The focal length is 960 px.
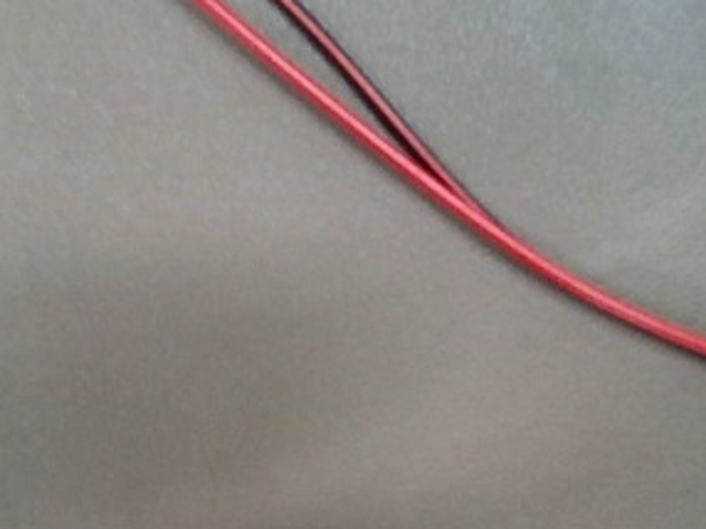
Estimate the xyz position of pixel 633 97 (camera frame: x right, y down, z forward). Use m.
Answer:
(0.042, -0.024, 0.151)

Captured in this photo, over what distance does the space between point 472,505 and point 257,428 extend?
0.124 feet

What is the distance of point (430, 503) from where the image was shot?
0.506 ft

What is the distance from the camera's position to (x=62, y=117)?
0.459 ft

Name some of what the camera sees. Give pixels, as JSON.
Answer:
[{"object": "red wire", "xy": [490, 233]}]

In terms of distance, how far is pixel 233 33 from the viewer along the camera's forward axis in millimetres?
142

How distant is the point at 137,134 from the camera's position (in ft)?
0.464

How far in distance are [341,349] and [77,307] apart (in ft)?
0.134

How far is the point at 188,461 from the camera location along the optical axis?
14.8 centimetres

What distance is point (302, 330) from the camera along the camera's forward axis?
0.148 meters

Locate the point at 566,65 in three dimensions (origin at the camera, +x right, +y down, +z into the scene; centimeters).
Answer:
(3.1, -2.9, 14.9)

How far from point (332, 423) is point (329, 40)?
0.188ft

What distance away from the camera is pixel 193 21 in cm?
14.1

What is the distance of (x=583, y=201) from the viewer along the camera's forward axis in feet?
0.497

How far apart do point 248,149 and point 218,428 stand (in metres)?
0.043
